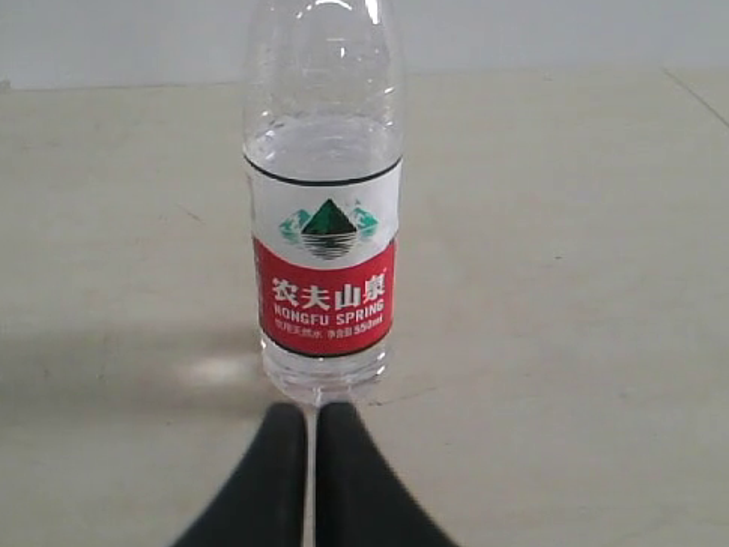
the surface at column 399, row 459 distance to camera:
329 mm
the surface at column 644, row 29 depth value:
675 mm
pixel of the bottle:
column 325, row 227
